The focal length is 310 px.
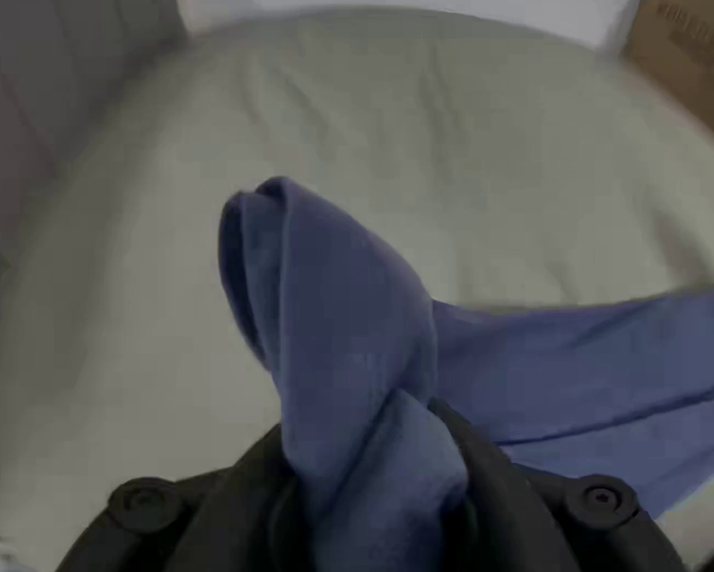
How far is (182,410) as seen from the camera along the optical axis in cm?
18.1

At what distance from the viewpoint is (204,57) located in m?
0.484

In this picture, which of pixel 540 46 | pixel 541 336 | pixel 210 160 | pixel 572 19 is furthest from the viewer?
pixel 572 19

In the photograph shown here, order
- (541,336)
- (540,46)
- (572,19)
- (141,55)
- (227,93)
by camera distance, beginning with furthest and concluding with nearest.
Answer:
(572,19), (540,46), (141,55), (227,93), (541,336)

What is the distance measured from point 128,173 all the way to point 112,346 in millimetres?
227

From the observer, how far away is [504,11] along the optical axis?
2.005ft

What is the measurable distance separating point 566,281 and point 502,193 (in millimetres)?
99

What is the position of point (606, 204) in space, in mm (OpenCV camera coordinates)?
(255, -76, 242)

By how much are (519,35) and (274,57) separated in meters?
0.640

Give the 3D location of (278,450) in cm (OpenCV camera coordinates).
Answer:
(-1.9, 4.0, 6.8)

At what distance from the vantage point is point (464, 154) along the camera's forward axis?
0.280 metres

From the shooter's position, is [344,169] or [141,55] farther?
[141,55]

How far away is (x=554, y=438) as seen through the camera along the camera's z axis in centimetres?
15.1

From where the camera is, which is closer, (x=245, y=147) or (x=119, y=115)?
(x=245, y=147)

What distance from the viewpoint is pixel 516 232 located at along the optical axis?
0.755 ft

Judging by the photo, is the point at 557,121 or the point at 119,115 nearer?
the point at 557,121

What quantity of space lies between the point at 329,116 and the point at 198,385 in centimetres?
30.2

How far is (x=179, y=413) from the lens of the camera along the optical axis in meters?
0.180

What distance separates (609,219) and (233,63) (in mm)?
624

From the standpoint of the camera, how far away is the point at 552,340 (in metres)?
0.175

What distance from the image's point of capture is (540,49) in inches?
19.65

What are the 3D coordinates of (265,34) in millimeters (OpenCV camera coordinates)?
(-219, -562, 529)

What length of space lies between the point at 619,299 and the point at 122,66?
833mm
